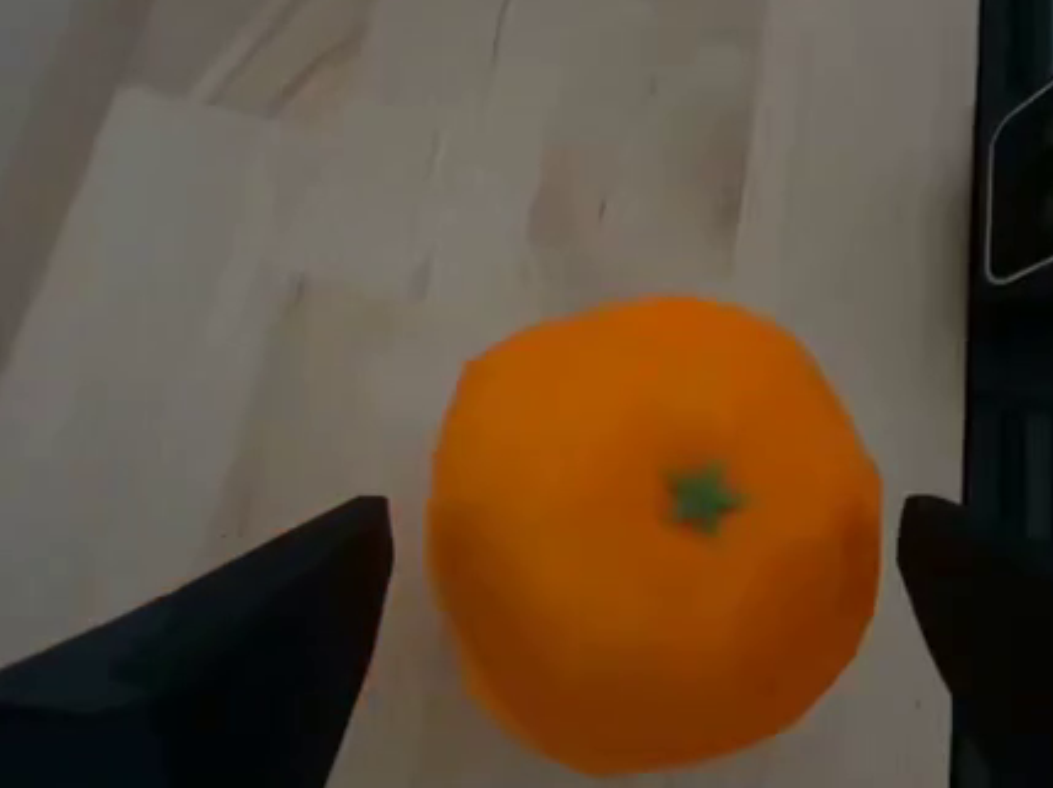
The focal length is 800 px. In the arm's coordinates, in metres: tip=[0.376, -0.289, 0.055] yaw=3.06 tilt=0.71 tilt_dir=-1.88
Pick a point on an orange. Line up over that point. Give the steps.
Orange: at (654, 526)
Spot straight below the gripper: (658, 535)
Offset right in the picture ≈ -0.001 m
Offset up in the picture ≈ 0.001 m
Picture right, in the arm's axes = (cos(yaw), sin(yaw)) = (cos(3.06), sin(3.06)) = (-0.997, 0.082)
Picture up, in the arm's axes = (-sin(yaw), cos(yaw)) = (-0.082, -0.997)
Move = offset right × picture right + offset up × picture up = -0.001 × (-0.997, 0.082) + 0.001 × (-0.082, -0.997) = (0.001, -0.001) m
Target = tip + move = (0.376, -0.289) + (0.001, -0.001) = (0.377, -0.290) m
Distance to move = √(0.001² + (-0.001)²) = 0.001 m
Lined up before the move (within 0.02 m)? 0.001 < 0.02, so yes
